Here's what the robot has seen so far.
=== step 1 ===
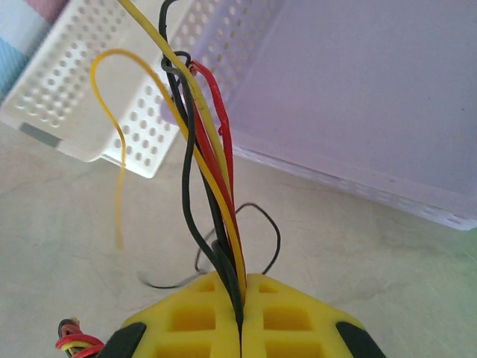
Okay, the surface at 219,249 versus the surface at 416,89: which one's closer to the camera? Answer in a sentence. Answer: From the camera's viewpoint, the closer of the surface at 219,249 and the surface at 416,89 is the surface at 219,249.
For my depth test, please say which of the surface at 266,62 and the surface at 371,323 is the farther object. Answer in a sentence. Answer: In this photo, of the surface at 266,62 and the surface at 371,323, the more distant one is the surface at 266,62.
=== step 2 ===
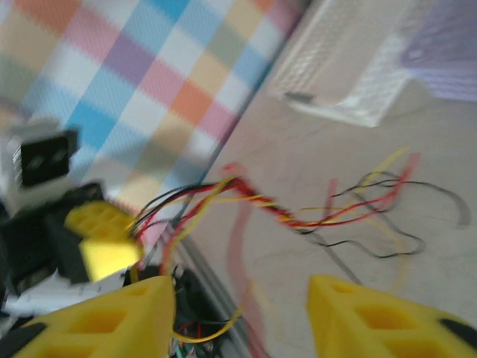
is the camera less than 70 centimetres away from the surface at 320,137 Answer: yes
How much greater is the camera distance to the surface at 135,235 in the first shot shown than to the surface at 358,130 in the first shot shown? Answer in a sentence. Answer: From the viewpoint, the surface at 135,235 in the first shot shown is farther than the surface at 358,130 in the first shot shown by approximately 5 centimetres.
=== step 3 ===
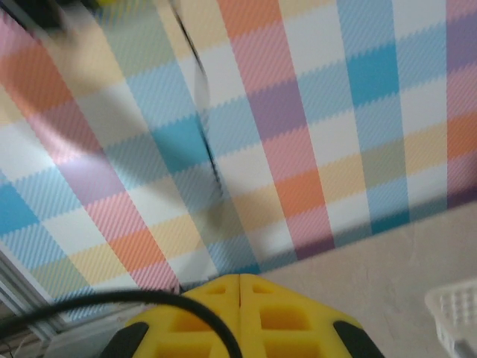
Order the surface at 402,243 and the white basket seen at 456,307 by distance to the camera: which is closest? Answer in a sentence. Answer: Of the surface at 402,243 and the white basket seen at 456,307, the camera is closer to the white basket seen at 456,307.
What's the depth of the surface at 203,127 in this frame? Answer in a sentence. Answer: As far as I can tell, the surface at 203,127 is 50 centimetres from the camera.
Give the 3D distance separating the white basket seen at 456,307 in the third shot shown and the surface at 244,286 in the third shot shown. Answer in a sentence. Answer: In the real scene, the white basket seen at 456,307 in the third shot shown and the surface at 244,286 in the third shot shown are separated by 42 centimetres, point to point.
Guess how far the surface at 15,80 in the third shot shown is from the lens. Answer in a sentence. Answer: The depth of the surface at 15,80 in the third shot shown is 44 centimetres.
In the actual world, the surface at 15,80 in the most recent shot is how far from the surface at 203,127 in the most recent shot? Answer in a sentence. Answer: The actual distance between the surface at 15,80 in the most recent shot and the surface at 203,127 in the most recent shot is close to 29 centimetres.
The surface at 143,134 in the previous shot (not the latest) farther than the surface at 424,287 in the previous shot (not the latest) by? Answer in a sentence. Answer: The distance from the camera to the surface at 143,134 in the previous shot (not the latest) minus the distance to the surface at 424,287 in the previous shot (not the latest) comes out to 43 centimetres.
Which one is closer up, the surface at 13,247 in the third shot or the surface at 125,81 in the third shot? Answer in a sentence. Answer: Of the surface at 13,247 in the third shot and the surface at 125,81 in the third shot, the lower depth value goes to the surface at 125,81 in the third shot.
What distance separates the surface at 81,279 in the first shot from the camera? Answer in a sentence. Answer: The depth at the surface at 81,279 in the first shot is 32 centimetres.
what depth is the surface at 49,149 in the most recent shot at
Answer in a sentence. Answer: Seen from the camera, the surface at 49,149 in the most recent shot lies at a depth of 49 centimetres.
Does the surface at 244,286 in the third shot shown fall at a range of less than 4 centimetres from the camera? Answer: no
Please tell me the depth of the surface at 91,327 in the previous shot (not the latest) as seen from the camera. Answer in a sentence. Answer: Relative to the camera, the surface at 91,327 in the previous shot (not the latest) sits at a depth of 7 centimetres.
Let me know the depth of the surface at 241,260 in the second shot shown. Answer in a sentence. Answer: Along the camera's viewing axis, the surface at 241,260 in the second shot shown is 52 centimetres out.
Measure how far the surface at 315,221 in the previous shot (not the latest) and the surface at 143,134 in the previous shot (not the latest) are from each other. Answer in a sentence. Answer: The distance from the surface at 315,221 in the previous shot (not the latest) to the surface at 143,134 in the previous shot (not the latest) is 48 centimetres.
